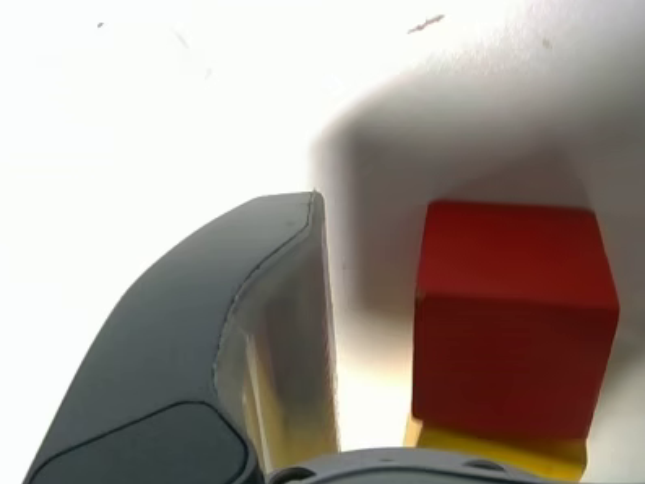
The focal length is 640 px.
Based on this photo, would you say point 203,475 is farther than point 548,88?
No

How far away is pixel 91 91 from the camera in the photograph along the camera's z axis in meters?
0.17

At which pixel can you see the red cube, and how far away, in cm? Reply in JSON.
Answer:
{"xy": [515, 314], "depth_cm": 13.0}

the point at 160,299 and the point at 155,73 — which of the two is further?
the point at 155,73

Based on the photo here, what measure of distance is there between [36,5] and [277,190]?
7.5 centimetres

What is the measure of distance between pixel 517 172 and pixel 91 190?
11.9 centimetres

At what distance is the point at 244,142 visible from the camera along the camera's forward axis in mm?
166

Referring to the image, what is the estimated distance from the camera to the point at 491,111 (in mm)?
147

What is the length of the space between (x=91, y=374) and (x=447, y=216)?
9.9 cm

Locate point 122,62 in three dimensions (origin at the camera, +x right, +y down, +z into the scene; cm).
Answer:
(-5.1, -4.5, 16.1)

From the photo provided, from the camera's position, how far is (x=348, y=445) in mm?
222

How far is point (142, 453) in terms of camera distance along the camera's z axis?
6.9 cm

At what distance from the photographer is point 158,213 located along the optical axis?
184 mm

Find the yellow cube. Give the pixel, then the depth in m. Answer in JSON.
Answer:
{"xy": [502, 449], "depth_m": 0.149}

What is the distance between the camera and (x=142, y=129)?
17.0 cm

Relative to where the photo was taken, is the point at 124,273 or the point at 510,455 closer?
the point at 510,455

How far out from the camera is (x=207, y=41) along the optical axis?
153 mm

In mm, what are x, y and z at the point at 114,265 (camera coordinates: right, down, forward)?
(-66, 8, 199)

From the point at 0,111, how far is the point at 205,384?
0.14 metres
